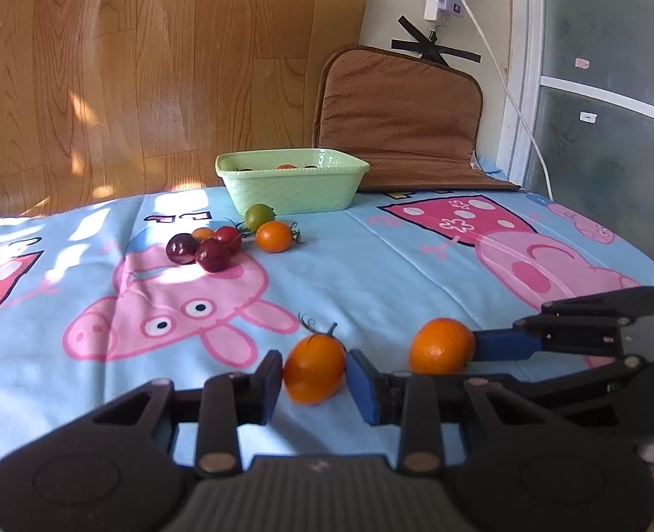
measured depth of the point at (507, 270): 288 millimeters.
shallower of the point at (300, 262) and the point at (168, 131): The point at (300, 262).
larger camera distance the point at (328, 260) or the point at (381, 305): The point at (328, 260).
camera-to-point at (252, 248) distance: 300 millimeters.
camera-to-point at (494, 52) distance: 610 millimeters.
